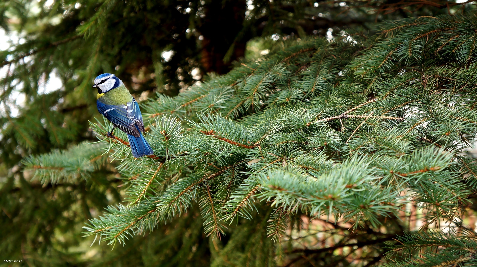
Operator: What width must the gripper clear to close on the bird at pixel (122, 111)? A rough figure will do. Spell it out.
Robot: four centimetres
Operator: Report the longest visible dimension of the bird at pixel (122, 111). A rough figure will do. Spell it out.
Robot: eleven centimetres
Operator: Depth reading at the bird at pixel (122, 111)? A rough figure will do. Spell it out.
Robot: forty centimetres
